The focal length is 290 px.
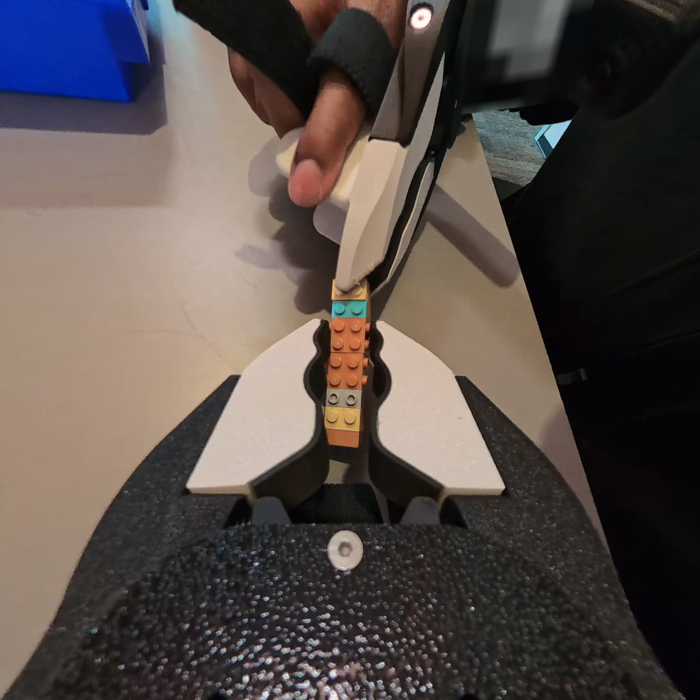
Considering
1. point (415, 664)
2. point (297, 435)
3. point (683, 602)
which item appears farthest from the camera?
point (683, 602)

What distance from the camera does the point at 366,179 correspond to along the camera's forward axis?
0.111m

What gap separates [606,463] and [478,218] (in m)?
0.195

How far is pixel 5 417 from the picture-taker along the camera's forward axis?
0.404 feet

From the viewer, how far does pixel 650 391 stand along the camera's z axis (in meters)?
0.163

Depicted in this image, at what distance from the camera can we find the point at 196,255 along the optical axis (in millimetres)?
171

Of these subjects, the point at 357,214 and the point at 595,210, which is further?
the point at 595,210

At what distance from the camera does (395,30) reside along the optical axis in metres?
0.116

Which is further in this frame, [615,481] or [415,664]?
[615,481]

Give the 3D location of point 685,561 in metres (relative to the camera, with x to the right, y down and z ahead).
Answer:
(0.167, 0.106, 0.147)

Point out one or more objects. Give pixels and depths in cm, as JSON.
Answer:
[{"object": "yellow brick", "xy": [350, 292], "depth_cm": 13.4}, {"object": "dark chair", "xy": [606, 265], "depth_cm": 18.4}, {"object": "beige table", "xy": [113, 303], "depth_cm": 15.0}, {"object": "blue bin", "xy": [64, 49], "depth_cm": 16.7}]

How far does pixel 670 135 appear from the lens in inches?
6.24

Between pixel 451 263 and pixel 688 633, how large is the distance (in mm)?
235

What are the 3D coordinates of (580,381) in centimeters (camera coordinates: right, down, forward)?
(15.5, 2.1, 19.8)

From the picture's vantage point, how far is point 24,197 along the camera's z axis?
0.522 feet

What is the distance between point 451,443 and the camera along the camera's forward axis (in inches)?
2.81

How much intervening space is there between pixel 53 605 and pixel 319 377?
12.7 centimetres

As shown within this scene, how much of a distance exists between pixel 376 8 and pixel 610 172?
170 mm
